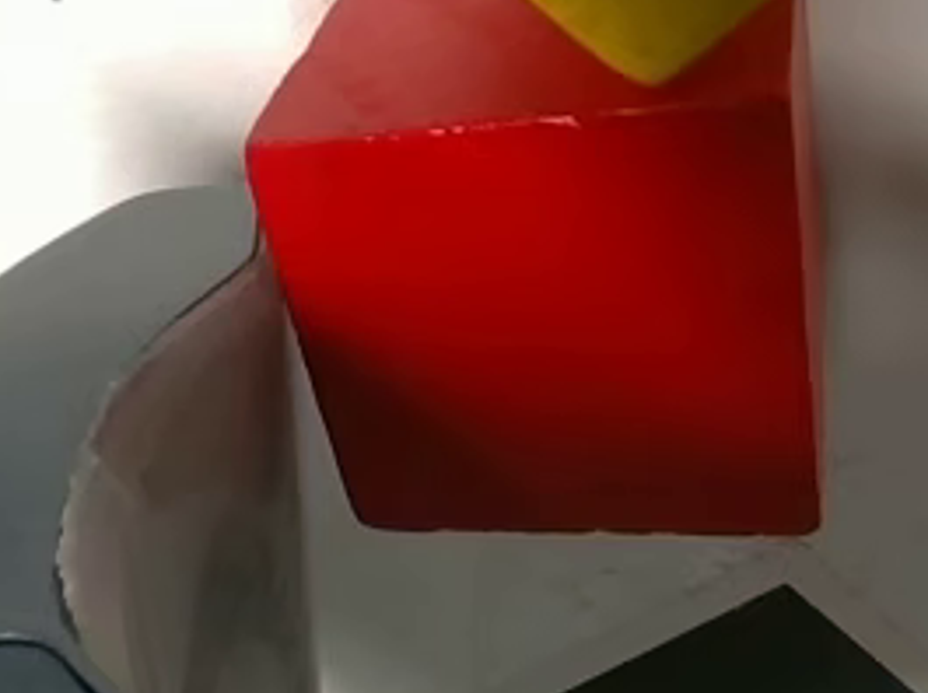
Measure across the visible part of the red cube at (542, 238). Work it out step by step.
Actual span ≈ 4.2 cm
Edges: (264, 238), (817, 238)
Apparent span = 817 - 264 = 553 px
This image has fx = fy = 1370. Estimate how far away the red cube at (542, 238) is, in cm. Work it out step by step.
Distance from the camera = focal length * actual span / apparent span = 1370 * 4.2 / 553 = 10.4 cm
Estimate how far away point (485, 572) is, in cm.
18.2
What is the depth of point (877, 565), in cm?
16.1
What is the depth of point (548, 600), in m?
0.181
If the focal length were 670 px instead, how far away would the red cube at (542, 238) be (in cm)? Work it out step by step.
Distance from the camera = focal length * actual span / apparent span = 670 * 4.2 / 553 = 5.1 cm
